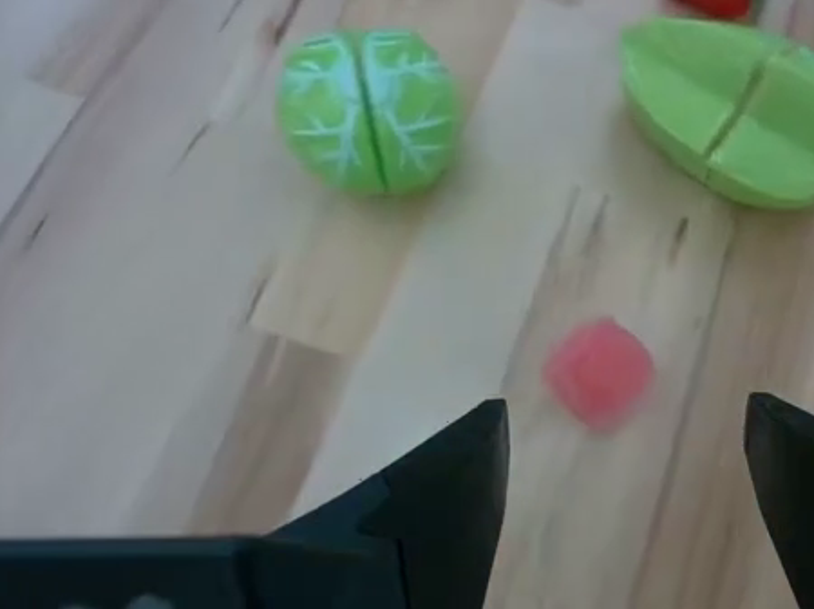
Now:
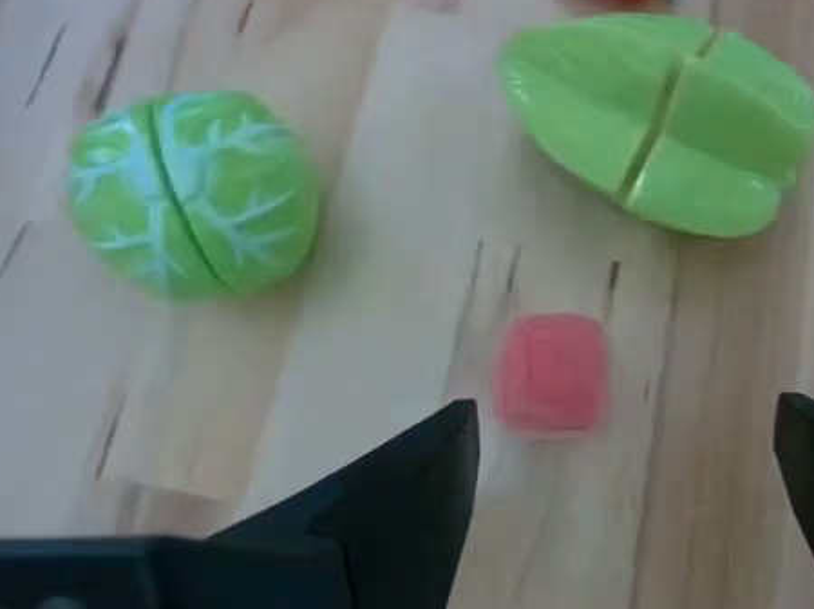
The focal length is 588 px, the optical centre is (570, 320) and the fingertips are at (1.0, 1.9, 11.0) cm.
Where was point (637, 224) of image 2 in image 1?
[705, 192]
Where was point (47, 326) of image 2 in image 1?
[218, 201]
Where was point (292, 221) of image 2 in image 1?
[444, 139]
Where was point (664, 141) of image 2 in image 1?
[745, 119]
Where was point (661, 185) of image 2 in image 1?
[738, 152]
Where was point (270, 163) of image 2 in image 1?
[438, 91]
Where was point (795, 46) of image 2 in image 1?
out of view
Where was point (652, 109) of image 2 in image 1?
[739, 93]
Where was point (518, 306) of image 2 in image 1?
[600, 244]
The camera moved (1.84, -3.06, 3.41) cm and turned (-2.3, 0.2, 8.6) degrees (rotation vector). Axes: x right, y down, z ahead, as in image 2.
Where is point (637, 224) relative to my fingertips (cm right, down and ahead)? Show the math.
Match in image 1: (705, 192)
Lens distortion: small
With the camera's turn undone = (705, 192) rotated by (2.3, -0.2, -8.6) degrees = (682, 148)
Parallax in y = 148 - 224 = -76 px
Pixels from centre = 148 - 320 = -172 px
Depth = (focal length * move down - pixels from centre * move ahead) / parallax = (588 * (-3.06) - (-172) * 3.41) / (-76) = (-1799.28 - (-586.52)) / (-76) = -1212.76 / (-76) = 16.0 cm
Right of the camera = (x - centre x) * depth / focal length = (637 - 570) * 16.0 / 588 = 1.8 cm
Down from the camera = (y - centre y) * depth / focal length = (224 - 320) * 16.0 / 588 = -2.6 cm
From the fingertips = (right, down, depth) - fingertips = (1.8, -2.6, 16.0) - (1.0, 1.9, 11.0) = (0.8, -4.5, 5.0) cm
Would the fingertips close on that exact spot? no
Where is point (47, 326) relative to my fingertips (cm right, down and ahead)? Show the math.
Match in image 1: (218, 201)
Lens distortion: small
With the camera's turn undone = (218, 201) rotated by (2.3, -0.2, -8.6) degrees = (197, 231)
Parallax in x = 197 - 47 = 150 px
Pixels from centre = 197 - 570 = -373 px
Depth = (focal length * move right - pixels from centre * move ahead) / parallax = (588 * 1.84 - (-373) * 3.41) / 150 = (1081.92 - (-1271.93)) / 150 = 2353.85 / 150 = 15.7 cm
Right of the camera ~ -14.2 cm
Down from the camera ~ 0.2 cm
From the fingertips = (right, down, depth) - fingertips = (-14.2, 0.2, 15.7) - (1.0, 1.9, 11.0) = (-15.2, -1.7, 4.7) cm
Would the fingertips close on that exact spot? no
